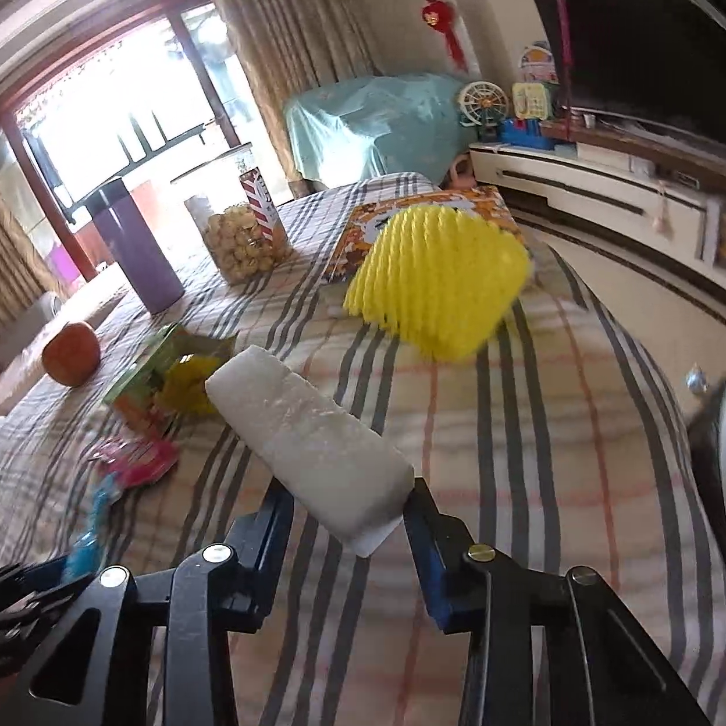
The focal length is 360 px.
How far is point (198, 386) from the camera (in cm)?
20.2
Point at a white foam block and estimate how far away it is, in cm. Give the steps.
Position in the image: (315, 442)
Endpoints: (277, 479), (345, 411)
Size in the image = √((345 - 277)² + (479 - 411)²) = 96 px
Actual size ≈ 2.8 cm
Distance = focal length · actual size / size in the image = 360 · 2.8 / 96 = 10.5 cm
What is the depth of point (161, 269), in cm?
41.0
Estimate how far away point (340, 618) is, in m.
0.122
